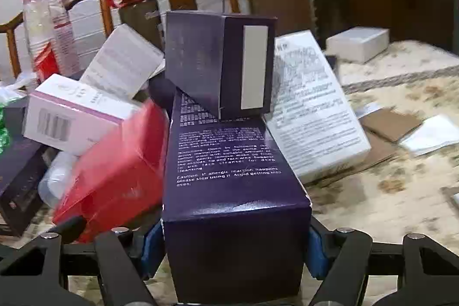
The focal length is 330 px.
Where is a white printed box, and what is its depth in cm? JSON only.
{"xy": [316, 108], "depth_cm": 20.6}
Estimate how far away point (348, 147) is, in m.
0.190
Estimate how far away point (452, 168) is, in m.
0.203
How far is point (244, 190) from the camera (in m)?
0.106
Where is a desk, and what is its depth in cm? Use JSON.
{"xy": [442, 100], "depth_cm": 29.4}
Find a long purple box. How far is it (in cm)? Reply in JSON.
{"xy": [225, 160], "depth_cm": 12.3}
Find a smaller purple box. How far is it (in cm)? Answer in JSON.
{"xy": [221, 65], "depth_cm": 14.9}
